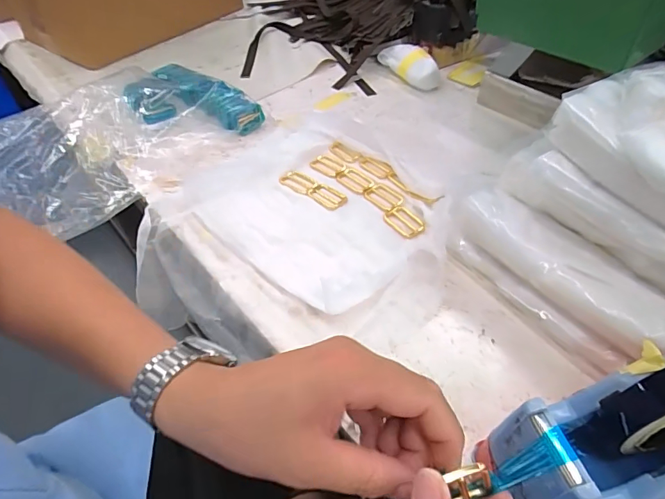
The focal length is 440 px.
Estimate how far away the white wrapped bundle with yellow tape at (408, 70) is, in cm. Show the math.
Edge pixels: (386, 47), (438, 87)
Physical size ~ 10.5 cm
Size in the image = sqrt((438 - 386)**2 + (87 - 47)**2) = 66 px
Distance = focal length * physical size / size in the image = 440 * 10.5 / 66 = 70.0 cm
